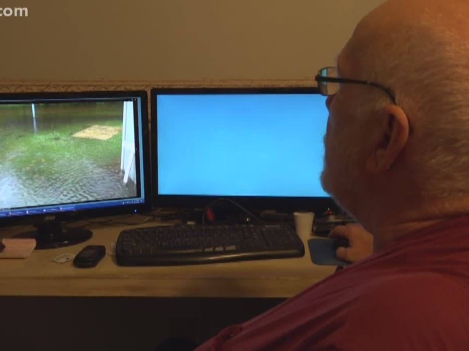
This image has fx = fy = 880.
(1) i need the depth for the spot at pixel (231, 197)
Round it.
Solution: It's roughly 224 cm from the lens.
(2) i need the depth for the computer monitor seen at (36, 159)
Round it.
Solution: It's roughly 207 cm from the lens.
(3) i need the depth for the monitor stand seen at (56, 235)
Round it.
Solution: It's roughly 209 cm from the lens.
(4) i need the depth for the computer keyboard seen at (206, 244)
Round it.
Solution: It's roughly 196 cm from the lens.
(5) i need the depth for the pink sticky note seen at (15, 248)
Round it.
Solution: It's roughly 196 cm from the lens.
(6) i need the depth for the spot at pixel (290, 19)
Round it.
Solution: It's roughly 232 cm from the lens.
